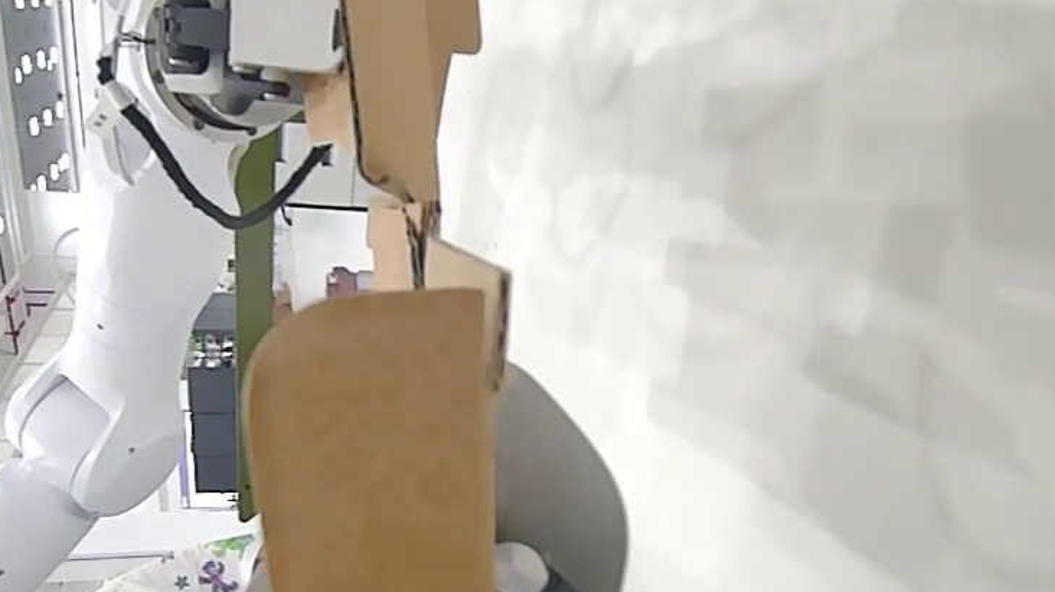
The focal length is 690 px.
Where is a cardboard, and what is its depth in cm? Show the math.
Position in the image: (368, 411)
Endpoints: (273, 584), (492, 573)
Size in the image = sqrt((492 - 273)^2 + (584 - 573)^2) = 219 px
True size: about 2.4 cm
Depth = focal length * true size / size in the image = 690 * 2.4 / 219 = 7.6 cm
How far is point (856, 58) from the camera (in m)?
0.189
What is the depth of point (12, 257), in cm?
618.9
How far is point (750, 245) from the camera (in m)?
0.237
